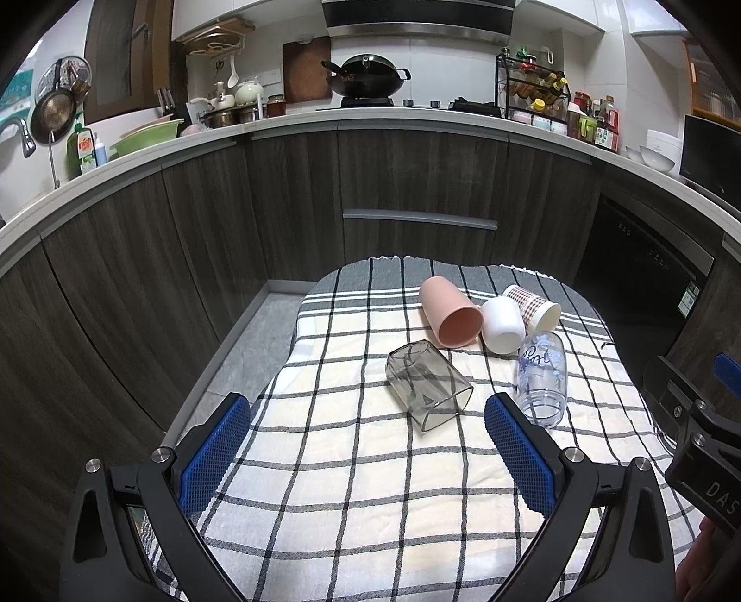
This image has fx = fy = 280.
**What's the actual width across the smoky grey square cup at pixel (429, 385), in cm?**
7.5 centimeters

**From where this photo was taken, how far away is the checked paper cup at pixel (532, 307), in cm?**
Estimated at 39.1 centimeters.

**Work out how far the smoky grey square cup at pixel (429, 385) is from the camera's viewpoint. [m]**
Close to 0.297 meters.

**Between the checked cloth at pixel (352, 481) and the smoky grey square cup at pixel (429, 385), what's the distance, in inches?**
~5.2 inches

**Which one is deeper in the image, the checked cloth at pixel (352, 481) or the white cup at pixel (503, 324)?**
I'd go with the white cup.

